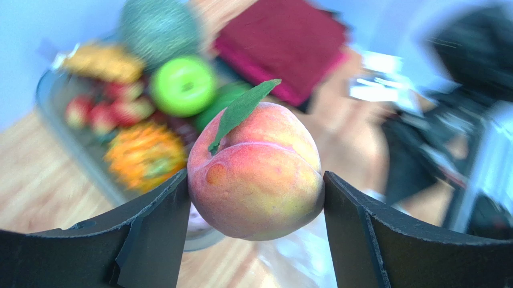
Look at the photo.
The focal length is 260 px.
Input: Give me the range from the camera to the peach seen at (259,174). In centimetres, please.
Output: 11.1 cm
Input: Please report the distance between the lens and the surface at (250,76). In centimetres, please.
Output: 50.8 cm
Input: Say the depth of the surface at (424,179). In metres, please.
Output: 0.307 m
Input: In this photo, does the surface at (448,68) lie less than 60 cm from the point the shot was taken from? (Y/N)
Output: Y
